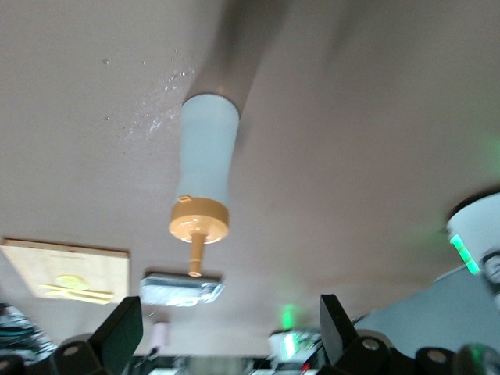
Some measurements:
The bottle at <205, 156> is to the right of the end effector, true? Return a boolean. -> false
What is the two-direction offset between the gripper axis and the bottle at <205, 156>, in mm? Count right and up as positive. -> -32, 75
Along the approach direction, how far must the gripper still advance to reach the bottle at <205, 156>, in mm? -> 140
